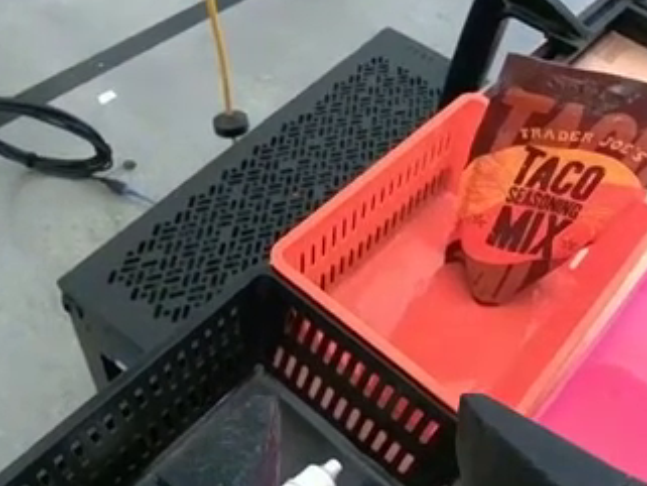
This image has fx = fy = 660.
Turning the camera which way, right or left, would succeed in moving the taco mix packet at (583, 132) toward the centre of the frame?
A: right B: left
=> A
To put the taco mix packet at (583, 132) at the image centre by sliding the object itself, should it move right or left?
A: left B: right
=> A
